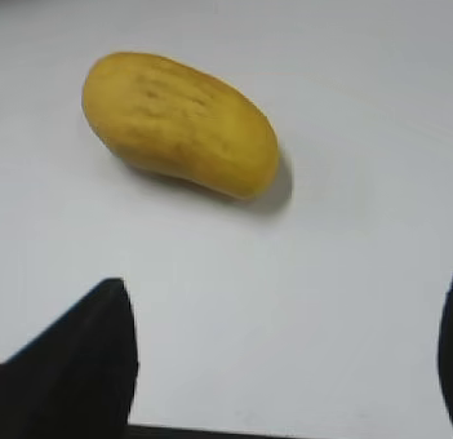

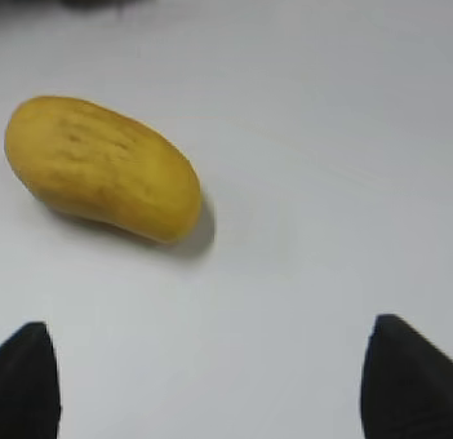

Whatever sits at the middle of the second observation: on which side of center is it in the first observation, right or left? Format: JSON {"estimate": "right"}
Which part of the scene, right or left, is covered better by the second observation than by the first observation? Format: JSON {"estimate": "right"}
